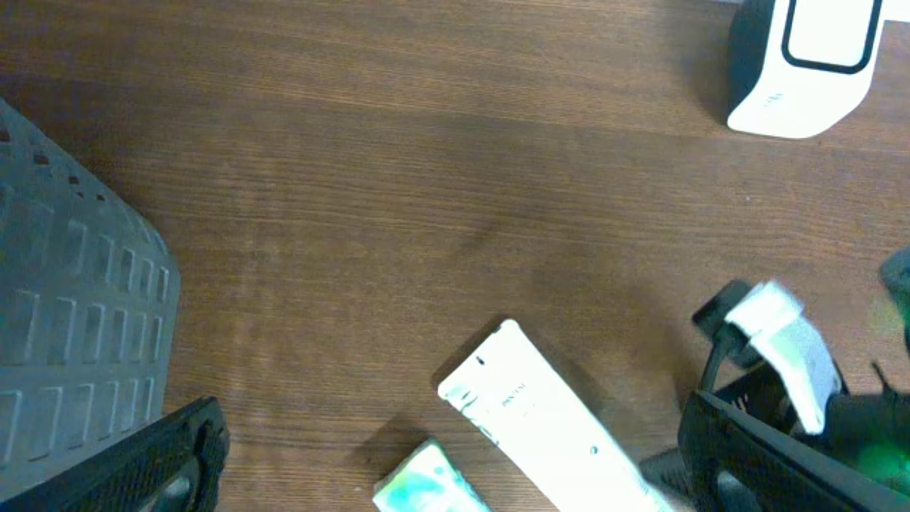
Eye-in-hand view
in the picture, is the small teal packet at (424, 488) down or up relative to the grey basket at (90, 276)?
down
Look at the grey basket at (90, 276): is the small teal packet at (424, 488) to its left or its right in the photo?
right
